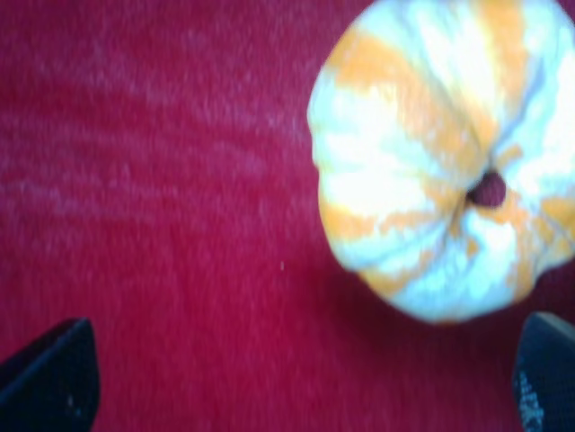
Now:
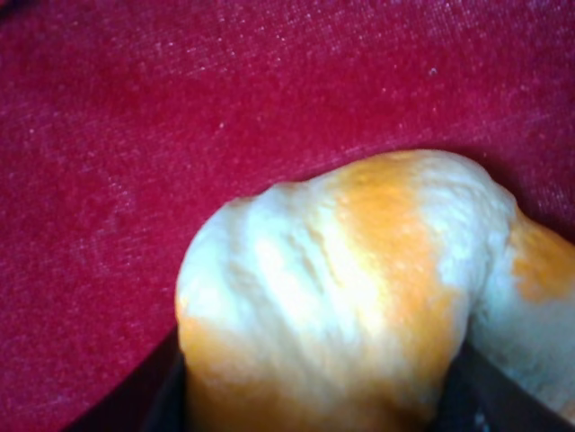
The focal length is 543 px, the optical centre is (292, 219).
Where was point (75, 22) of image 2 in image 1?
out of view
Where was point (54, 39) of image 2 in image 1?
out of view
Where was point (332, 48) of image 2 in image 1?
out of view
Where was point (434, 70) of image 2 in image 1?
out of view
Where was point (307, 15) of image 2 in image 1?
out of view
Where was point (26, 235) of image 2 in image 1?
[225, 21]
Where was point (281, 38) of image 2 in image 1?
out of view
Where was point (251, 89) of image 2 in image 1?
out of view
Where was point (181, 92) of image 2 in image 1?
out of view
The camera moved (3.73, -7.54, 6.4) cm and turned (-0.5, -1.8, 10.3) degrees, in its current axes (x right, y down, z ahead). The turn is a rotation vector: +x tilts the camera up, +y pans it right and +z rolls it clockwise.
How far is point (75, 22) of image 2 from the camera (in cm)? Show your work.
Same point in image 1: out of view, so can't triangulate
Depth ≈ 12.8 cm
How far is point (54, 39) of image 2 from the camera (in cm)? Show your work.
Same point in image 1: out of view, so can't triangulate
Depth ≈ 12.9 cm
